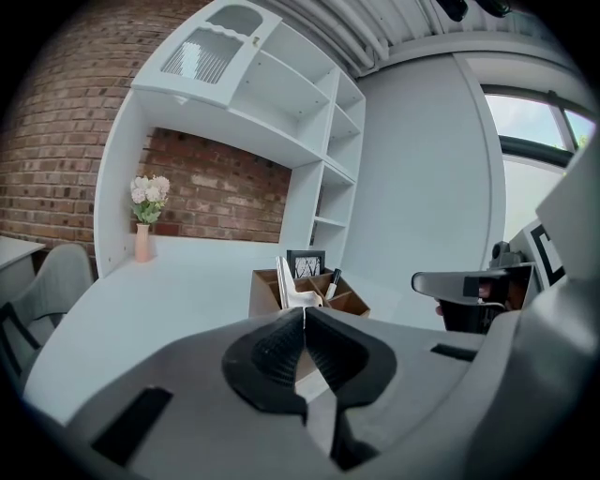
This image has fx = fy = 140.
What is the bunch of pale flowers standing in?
A pink vase.
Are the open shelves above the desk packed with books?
No, they look empty.
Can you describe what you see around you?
I'm facing a white desk with a tall white shelving unit, set against a red brick wall and a plain pale wall. A vase of flowers stands on the desk, and a brown divided organizer with a few items in it sits just beyond my gripper. There's a grey chair on the left and a window on the right.
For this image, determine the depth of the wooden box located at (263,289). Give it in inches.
8.8 in
